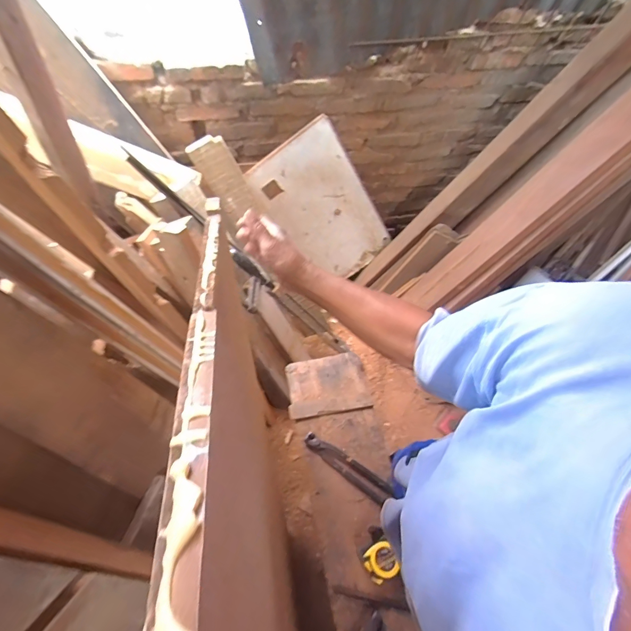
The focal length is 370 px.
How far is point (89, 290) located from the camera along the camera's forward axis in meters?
0.640

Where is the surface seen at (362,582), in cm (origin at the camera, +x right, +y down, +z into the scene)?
(8.3, 48.5, 69.7)

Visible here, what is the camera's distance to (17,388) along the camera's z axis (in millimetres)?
499

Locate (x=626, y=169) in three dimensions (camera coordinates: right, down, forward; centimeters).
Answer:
(96.1, -45.4, 115.0)

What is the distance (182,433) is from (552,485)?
225 millimetres

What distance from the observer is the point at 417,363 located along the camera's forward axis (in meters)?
0.474

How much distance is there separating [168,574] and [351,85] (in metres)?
1.269

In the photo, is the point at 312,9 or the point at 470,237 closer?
the point at 312,9

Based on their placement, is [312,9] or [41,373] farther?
[312,9]

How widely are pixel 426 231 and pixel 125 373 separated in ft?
3.750

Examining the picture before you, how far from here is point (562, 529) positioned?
22.5 cm

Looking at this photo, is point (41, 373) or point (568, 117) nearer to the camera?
point (41, 373)

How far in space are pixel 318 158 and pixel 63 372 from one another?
1.004 meters

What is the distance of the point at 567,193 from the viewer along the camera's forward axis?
1.153 metres

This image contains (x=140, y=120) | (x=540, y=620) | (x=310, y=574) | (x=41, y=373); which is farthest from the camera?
(x=310, y=574)

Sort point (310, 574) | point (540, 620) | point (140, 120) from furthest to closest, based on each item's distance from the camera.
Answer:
point (310, 574)
point (140, 120)
point (540, 620)

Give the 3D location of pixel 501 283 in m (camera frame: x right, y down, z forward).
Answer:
(0.684, -0.120, 1.376)

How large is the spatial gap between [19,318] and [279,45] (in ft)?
2.994

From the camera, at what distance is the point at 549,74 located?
1.242 metres

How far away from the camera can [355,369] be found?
3.052 ft

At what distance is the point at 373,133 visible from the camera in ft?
4.203

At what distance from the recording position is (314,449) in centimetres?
82.0

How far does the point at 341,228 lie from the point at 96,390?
42.58 inches
